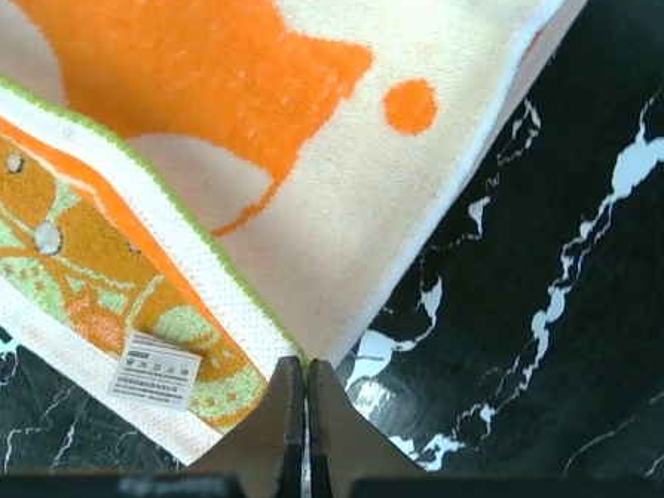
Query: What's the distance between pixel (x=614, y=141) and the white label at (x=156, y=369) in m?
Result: 0.178
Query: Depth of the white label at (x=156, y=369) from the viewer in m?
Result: 0.216
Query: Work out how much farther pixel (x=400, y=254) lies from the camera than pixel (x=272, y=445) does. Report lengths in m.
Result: 0.105
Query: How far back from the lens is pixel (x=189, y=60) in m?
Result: 0.208
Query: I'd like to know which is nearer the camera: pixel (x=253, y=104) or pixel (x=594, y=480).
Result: pixel (x=594, y=480)
